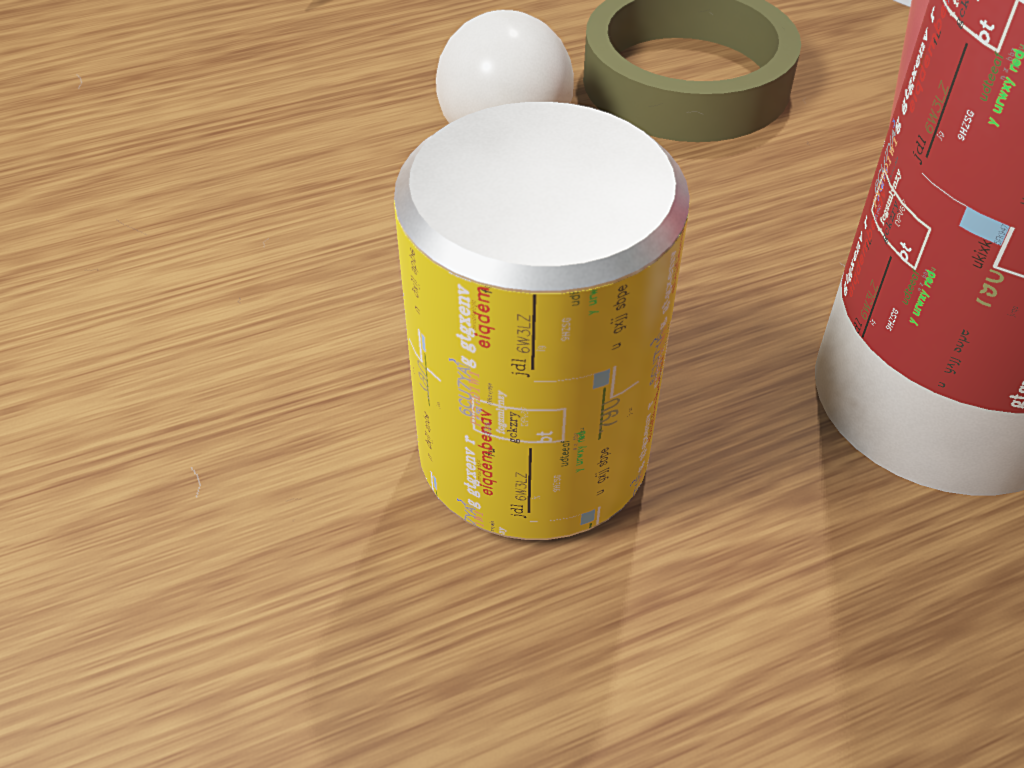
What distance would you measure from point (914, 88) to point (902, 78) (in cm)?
18.0

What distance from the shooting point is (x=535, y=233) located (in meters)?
0.250

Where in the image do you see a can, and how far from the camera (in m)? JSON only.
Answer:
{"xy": [538, 311], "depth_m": 0.247}

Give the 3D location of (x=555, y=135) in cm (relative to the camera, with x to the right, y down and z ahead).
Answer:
(1.1, -6.5, 27.6)

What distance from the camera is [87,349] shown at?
37.6 centimetres

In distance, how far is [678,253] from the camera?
0.263 metres

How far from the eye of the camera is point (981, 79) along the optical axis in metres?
0.250

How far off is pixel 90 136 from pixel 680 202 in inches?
12.10

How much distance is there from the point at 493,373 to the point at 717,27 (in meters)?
0.312

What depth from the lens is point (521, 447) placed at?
11.25 inches

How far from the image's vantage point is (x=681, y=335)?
15.03 inches

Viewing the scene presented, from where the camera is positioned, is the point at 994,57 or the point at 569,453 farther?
the point at 569,453

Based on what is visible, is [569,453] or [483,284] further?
[569,453]

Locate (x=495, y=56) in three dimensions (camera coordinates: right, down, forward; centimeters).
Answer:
(-0.6, -12.7, 41.1)

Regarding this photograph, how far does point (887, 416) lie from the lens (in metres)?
0.329

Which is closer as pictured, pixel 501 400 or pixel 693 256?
pixel 501 400

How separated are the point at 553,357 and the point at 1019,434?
0.494ft

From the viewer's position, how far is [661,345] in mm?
284
